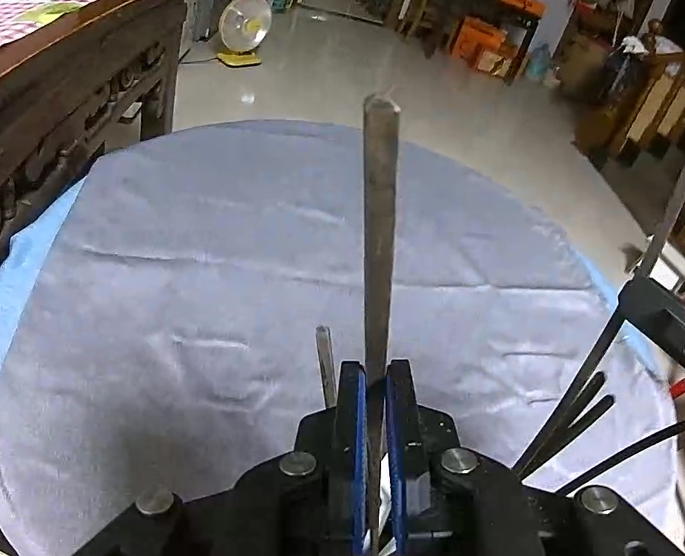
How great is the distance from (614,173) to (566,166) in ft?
1.445

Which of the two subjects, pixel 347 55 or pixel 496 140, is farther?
pixel 347 55

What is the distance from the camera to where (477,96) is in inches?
129.82

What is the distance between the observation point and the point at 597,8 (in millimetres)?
3833

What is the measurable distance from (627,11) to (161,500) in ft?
19.215

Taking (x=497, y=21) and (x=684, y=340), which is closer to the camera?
(x=684, y=340)

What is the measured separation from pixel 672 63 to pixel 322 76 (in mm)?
2518

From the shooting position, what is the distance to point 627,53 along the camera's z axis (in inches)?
95.67

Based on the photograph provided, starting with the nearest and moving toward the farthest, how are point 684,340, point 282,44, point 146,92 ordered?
point 684,340 → point 146,92 → point 282,44

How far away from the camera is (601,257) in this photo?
2.014 metres

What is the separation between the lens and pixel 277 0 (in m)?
3.607

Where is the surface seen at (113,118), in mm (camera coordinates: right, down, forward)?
(-359, -241, 611)

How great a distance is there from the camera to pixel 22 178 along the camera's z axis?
394mm

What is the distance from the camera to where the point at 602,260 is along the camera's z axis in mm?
1993

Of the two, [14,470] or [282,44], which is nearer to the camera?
[14,470]

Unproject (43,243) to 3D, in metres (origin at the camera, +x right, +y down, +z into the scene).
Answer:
(-0.343, -0.035, 0.440)

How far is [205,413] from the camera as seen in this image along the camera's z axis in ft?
1.223

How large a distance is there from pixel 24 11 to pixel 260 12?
87.70 inches

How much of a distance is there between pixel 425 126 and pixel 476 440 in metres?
2.388

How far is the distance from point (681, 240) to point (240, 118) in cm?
243.3

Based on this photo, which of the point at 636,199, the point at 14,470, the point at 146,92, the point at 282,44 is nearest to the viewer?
the point at 14,470

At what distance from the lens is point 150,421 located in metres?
0.352

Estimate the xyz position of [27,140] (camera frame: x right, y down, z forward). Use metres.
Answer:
(-0.330, -0.137, 0.374)
